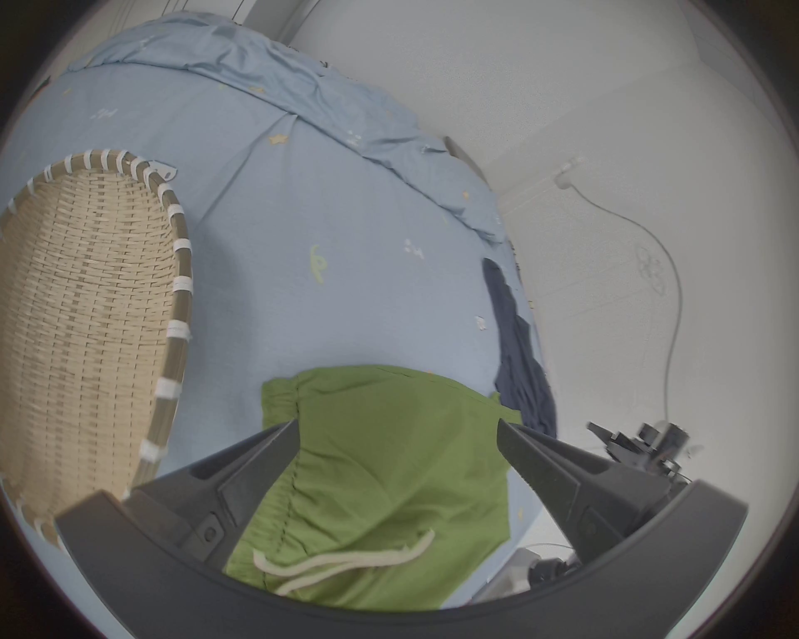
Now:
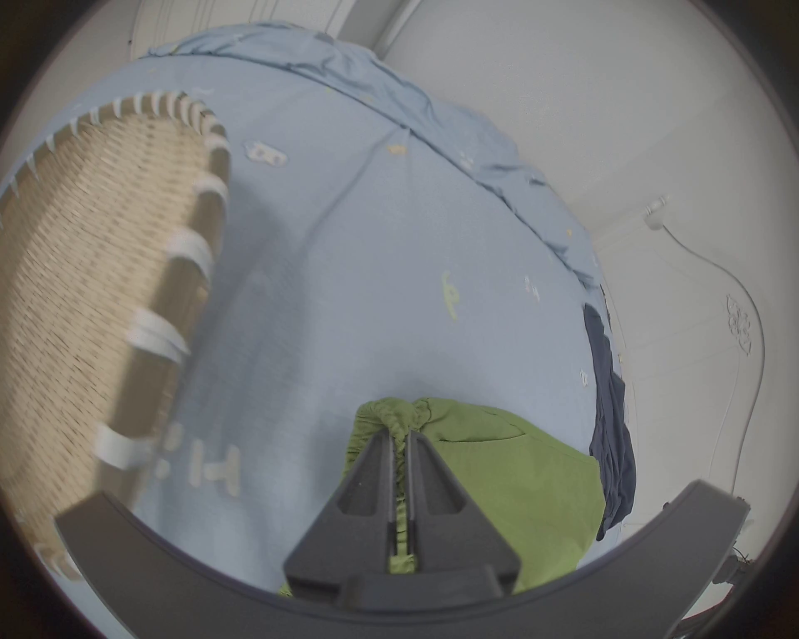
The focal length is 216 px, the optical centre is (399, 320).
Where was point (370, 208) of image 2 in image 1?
[246, 203]
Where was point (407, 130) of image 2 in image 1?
[294, 116]
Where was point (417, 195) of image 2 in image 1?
[292, 182]
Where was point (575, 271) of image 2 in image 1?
[475, 229]
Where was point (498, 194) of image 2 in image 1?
[388, 166]
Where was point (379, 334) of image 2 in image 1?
[254, 304]
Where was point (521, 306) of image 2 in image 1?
[399, 266]
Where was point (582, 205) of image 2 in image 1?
[496, 169]
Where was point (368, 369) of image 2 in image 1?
[247, 330]
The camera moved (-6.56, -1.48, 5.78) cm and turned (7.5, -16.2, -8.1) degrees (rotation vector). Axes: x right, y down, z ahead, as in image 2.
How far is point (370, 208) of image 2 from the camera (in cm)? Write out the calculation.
Match in image 1: (246, 203)
Lens distortion: too large to triangulate
Depth ≈ 19.7 cm
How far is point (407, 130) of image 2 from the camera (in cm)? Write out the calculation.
Match in image 1: (294, 116)
Lens distortion: too large to triangulate
Depth ≈ 31.8 cm
